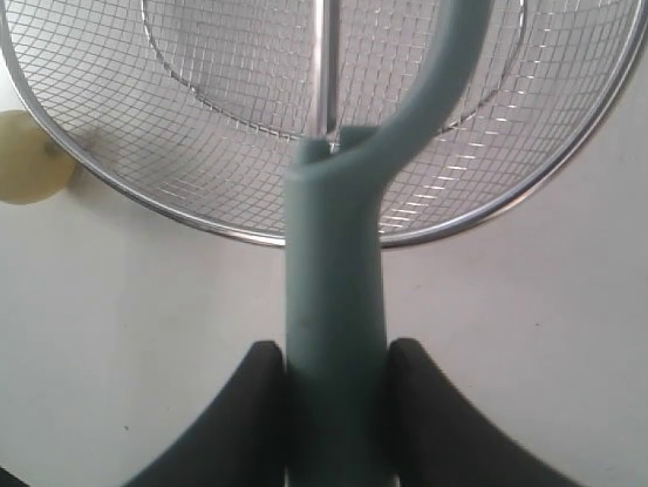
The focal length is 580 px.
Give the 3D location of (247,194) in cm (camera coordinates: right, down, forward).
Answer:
(-4.2, -2.7, 31.5)

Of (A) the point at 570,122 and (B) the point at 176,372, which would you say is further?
(B) the point at 176,372

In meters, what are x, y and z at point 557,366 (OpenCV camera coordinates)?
(0.101, 0.053, 0.253)

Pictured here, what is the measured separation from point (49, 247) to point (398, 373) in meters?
0.361

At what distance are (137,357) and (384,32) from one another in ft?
0.814

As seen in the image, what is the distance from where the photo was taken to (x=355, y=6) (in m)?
0.275

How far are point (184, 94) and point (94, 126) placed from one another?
7.2 centimetres

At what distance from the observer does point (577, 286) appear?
245 millimetres

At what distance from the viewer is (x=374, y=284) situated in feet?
0.363

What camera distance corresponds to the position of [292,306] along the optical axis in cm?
11.2

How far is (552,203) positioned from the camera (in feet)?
0.806

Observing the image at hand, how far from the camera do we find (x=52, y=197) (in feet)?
1.292

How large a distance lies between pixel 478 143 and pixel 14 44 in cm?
24.8

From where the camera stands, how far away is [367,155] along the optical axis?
10.3 cm

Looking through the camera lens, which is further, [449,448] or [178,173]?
[178,173]

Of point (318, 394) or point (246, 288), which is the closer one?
point (318, 394)

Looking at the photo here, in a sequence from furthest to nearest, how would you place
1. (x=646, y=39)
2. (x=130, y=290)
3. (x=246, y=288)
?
(x=130, y=290)
(x=246, y=288)
(x=646, y=39)

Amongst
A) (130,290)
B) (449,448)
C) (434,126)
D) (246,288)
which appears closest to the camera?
(449,448)

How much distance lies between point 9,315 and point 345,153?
0.405 m

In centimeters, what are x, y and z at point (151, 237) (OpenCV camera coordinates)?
(-10.6, -0.4, 35.6)

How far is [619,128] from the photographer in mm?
231

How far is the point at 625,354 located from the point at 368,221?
18.3cm

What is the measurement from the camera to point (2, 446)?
450mm
